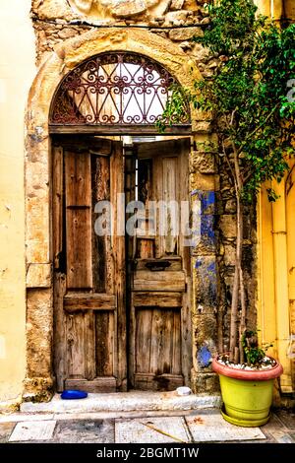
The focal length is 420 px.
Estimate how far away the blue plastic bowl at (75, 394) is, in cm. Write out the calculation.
Opposite edges: (60, 395), (87, 395)
Physical span ≈ 25.7 cm
Span in the image = 87 − 60 = 27 px
Distance from the camera = focal length × physical span / span in the image = 420 × 25.7 / 27 = 399.8 cm
